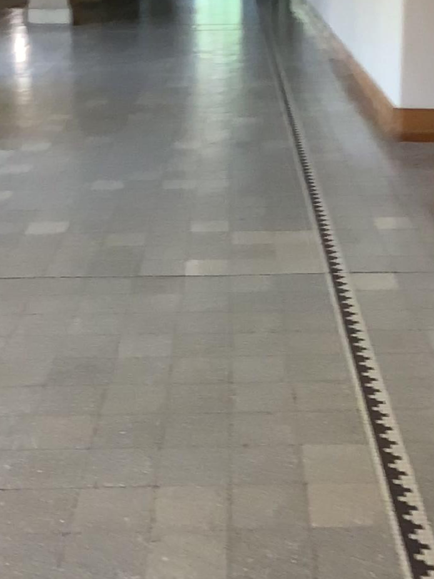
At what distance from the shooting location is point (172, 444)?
116 inches

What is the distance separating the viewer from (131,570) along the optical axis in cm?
240

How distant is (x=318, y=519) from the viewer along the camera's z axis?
8.43ft

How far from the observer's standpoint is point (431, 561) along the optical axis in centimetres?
239

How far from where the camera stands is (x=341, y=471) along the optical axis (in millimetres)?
2772

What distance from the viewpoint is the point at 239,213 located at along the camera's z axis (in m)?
4.97

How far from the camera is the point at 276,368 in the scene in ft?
11.1

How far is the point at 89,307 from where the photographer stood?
3912 millimetres

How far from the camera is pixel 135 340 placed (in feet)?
11.9
